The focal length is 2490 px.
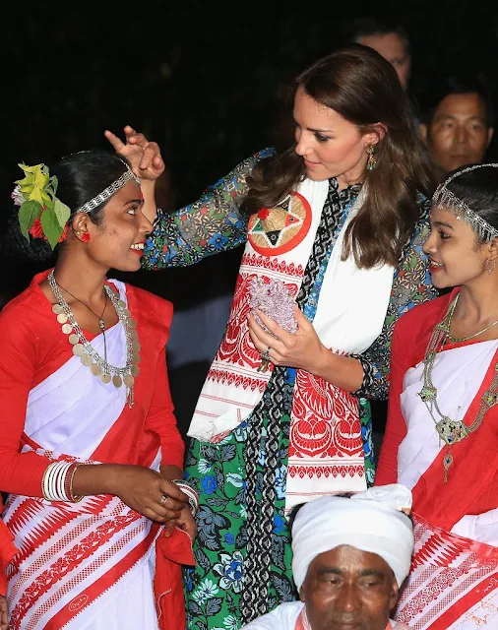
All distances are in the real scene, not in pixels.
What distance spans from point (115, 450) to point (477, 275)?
1.25 m

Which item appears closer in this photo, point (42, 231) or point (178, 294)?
point (42, 231)

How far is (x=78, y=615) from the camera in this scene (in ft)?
24.5

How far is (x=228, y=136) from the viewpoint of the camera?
17391 mm

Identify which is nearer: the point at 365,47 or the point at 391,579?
the point at 391,579

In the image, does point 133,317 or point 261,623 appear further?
point 133,317

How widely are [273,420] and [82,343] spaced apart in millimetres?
723

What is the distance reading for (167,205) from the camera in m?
12.6

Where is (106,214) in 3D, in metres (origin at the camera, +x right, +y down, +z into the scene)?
(-0.44, -0.31, 7.77)

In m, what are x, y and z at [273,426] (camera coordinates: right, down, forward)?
(0.08, 0.35, 7.90)

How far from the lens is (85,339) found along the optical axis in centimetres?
758

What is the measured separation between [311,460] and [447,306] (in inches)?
25.4

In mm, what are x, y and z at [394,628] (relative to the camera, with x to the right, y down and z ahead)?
(377, 814, 6473)

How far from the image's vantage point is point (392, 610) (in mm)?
7242

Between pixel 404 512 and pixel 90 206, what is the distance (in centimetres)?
166

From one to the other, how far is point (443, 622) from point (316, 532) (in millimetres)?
913

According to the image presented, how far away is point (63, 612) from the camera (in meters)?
7.46

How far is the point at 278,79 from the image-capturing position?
17359 millimetres

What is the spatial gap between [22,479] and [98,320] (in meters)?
0.74

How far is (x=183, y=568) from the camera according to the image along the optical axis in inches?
321

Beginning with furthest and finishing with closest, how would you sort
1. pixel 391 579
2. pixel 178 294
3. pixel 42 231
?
pixel 178 294
pixel 42 231
pixel 391 579

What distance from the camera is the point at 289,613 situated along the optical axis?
21.5ft

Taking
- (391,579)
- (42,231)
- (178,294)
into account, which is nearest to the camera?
(391,579)
